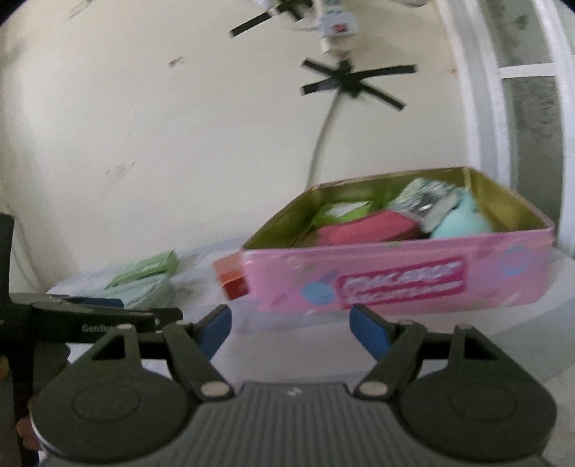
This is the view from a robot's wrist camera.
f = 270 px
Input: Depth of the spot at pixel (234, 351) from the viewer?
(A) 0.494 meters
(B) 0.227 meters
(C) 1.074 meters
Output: B
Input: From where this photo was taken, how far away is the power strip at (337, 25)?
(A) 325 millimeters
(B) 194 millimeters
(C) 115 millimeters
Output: A
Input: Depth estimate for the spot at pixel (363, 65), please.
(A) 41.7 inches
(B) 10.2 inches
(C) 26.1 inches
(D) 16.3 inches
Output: D
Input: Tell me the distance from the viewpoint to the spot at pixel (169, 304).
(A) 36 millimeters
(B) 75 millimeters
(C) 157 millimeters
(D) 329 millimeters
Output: D
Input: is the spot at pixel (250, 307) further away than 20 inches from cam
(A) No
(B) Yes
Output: A
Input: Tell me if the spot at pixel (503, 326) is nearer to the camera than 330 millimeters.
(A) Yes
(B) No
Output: A
